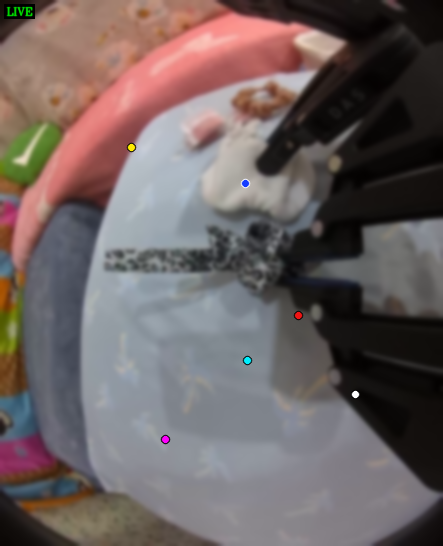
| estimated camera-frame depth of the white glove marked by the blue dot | 14.4 cm |
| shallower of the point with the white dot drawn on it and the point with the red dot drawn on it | the point with the white dot drawn on it |
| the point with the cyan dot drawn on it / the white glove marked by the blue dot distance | 12.7 cm |
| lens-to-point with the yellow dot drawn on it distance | 39.5 cm |
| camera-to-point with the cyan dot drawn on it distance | 13.8 cm |
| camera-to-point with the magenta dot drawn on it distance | 14.9 cm |
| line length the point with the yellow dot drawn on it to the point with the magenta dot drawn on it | 53.2 cm |
